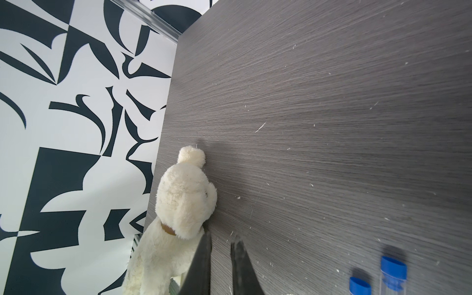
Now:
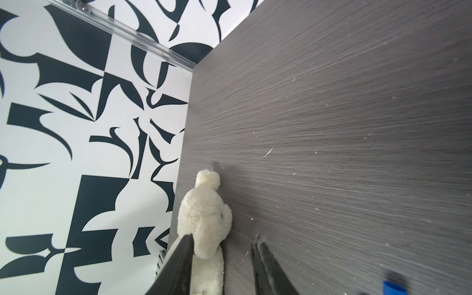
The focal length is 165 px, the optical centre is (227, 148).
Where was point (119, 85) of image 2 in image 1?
[88, 44]
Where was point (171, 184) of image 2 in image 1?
[149, 164]
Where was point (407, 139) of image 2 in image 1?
[418, 108]
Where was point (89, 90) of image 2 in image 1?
[49, 45]
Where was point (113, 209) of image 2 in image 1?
[80, 188]
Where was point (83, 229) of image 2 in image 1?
[42, 210]
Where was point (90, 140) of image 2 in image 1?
[50, 107]
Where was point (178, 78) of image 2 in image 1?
[161, 47]
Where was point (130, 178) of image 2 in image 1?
[102, 155]
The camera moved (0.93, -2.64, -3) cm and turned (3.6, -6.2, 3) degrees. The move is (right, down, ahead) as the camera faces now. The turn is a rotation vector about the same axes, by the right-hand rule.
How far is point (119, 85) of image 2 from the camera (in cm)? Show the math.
In image 1: (88, 44)
Lens distortion: small, but non-square pixels can throw off triangulation
Depth by eye ≈ 57.5 cm
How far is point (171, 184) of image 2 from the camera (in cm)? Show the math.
In image 1: (149, 164)
Lens distortion: small
With the camera's turn undone = (149, 164) rotated by (-3.6, 6.2, -3) degrees = (170, 177)
Disparity in y = 177 - 184 = -7 px, too small to triangulate
Depth by eye ≈ 67.9 cm
